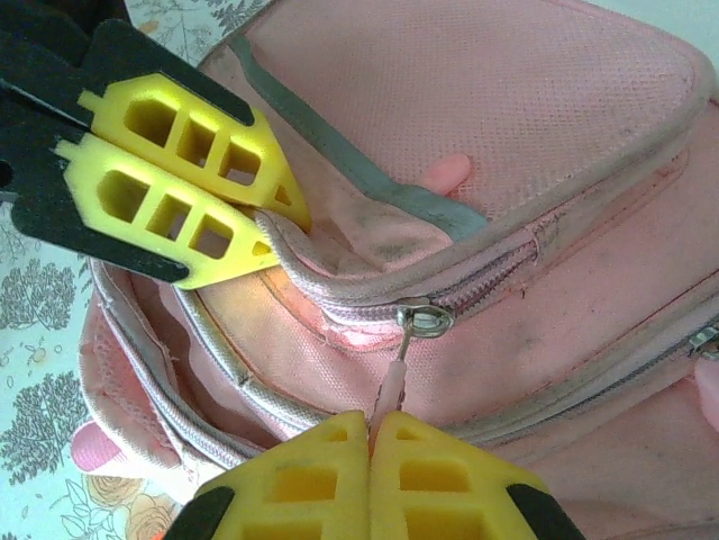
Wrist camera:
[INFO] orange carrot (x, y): no orange carrot in this image
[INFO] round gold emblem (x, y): round gold emblem not visible
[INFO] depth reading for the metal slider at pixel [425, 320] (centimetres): 11.0
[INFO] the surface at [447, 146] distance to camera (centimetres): 13.7
